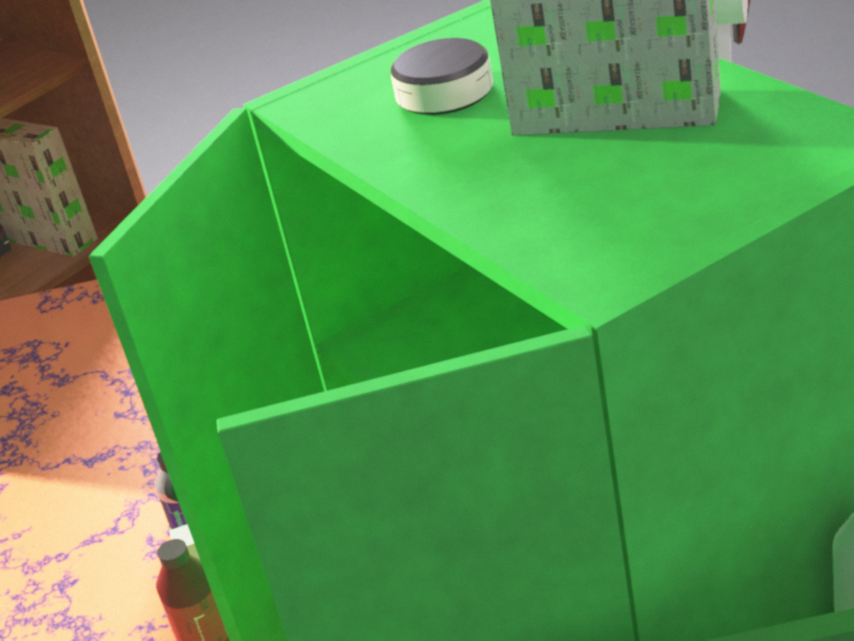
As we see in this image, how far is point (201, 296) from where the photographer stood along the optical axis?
124.3 cm

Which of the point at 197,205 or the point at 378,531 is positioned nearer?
the point at 378,531

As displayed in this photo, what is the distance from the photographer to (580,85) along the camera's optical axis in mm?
1112

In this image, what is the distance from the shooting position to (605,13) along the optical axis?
107.3 centimetres

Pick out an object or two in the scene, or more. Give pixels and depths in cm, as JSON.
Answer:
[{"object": "bottle", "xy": [187, 595], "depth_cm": 143.0}]

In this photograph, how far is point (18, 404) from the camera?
1.937m

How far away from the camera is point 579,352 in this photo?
3.005 ft

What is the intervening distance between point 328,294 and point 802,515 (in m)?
0.516

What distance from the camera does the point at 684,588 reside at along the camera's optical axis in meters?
1.082

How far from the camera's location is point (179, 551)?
142.6cm

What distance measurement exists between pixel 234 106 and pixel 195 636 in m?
2.963

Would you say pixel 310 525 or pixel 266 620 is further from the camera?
pixel 266 620

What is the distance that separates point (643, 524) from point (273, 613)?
50.7 cm

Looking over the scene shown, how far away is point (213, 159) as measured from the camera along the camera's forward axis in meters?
1.245

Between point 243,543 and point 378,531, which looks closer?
point 378,531

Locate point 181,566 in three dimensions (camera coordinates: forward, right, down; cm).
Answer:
(142.9, -24.5, 24.5)

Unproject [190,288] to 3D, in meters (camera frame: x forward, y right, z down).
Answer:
(1.226, -0.202, -0.027)

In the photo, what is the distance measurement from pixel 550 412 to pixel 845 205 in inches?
10.39
